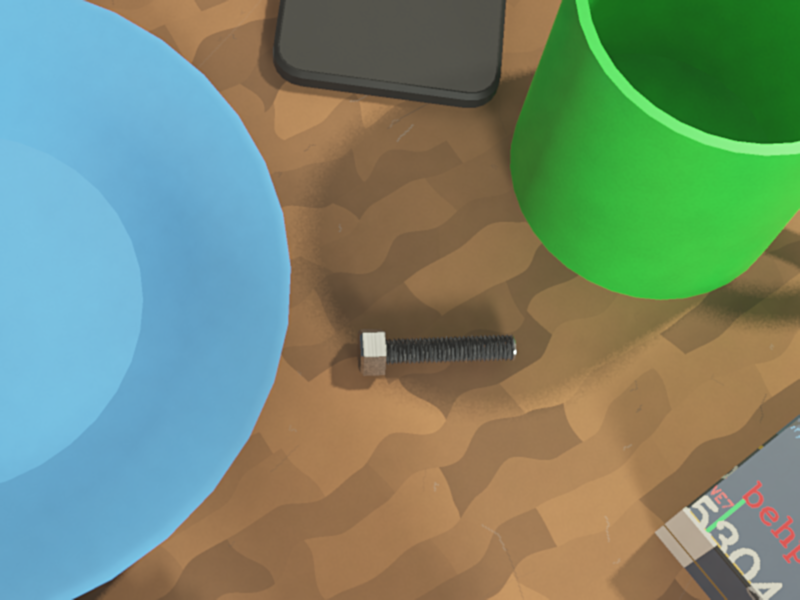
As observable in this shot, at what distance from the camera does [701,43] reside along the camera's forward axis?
44.3 cm

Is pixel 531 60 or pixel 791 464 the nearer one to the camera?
pixel 791 464

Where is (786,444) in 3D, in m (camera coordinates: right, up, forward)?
(0.106, -0.040, 0.380)

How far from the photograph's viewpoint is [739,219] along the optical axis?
374mm

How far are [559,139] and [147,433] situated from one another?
0.460 feet

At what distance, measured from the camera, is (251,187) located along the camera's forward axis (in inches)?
15.74

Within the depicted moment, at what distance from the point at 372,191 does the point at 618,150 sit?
0.095m

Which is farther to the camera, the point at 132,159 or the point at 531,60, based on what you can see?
the point at 531,60

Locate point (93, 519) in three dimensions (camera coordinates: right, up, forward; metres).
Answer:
(-0.081, -0.058, 0.366)

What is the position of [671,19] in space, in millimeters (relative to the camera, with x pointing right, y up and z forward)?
(86, 88, 435)

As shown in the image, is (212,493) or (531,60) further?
(531,60)

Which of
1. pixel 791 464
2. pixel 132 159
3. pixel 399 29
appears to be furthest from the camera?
pixel 399 29

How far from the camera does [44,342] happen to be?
39.5 cm

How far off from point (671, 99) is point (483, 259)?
85mm

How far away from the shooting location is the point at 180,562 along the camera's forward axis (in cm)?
37.9

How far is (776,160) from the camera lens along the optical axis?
343 millimetres

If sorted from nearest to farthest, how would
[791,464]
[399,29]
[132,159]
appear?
[791,464]
[132,159]
[399,29]

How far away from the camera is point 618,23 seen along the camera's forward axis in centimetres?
43.4

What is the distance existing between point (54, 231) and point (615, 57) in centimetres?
18.8

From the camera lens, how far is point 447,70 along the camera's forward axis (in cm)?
43.9

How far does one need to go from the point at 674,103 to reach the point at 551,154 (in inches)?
2.94

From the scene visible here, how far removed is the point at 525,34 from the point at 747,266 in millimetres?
106

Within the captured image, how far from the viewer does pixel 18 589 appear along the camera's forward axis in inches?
13.83
